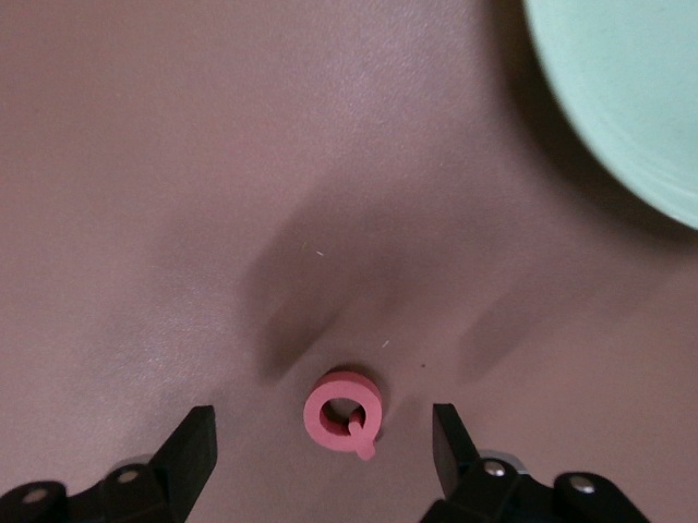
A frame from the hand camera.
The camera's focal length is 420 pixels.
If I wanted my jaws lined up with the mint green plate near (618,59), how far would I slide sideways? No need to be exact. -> 0.10 metres right
